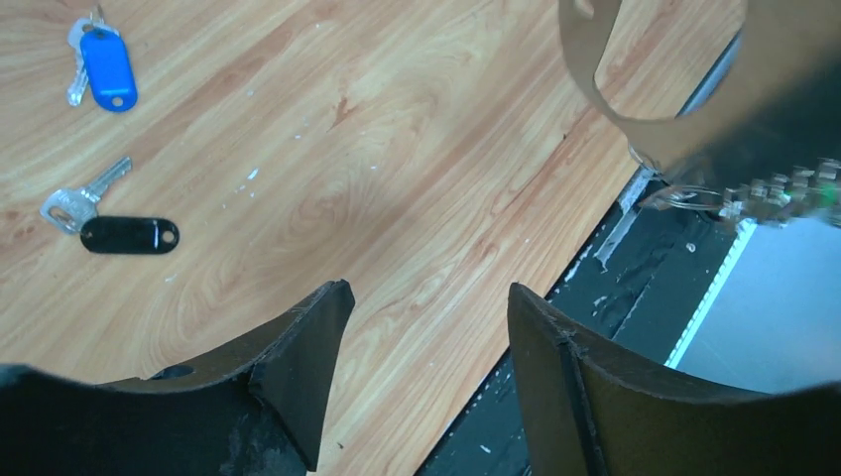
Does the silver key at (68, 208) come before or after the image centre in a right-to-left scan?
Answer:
after
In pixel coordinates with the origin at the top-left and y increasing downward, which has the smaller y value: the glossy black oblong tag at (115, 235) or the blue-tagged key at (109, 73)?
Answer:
the blue-tagged key
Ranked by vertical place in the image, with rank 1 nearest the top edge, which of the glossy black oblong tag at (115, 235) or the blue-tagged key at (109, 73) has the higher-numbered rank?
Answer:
the glossy black oblong tag
